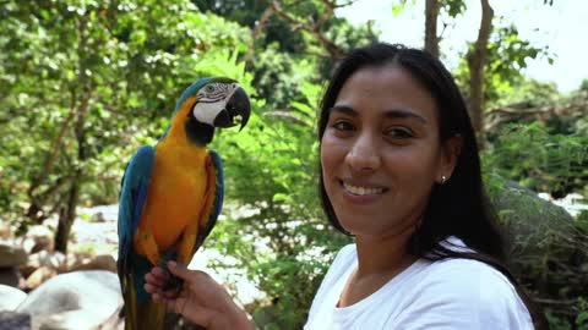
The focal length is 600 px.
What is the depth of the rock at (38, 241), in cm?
623.0
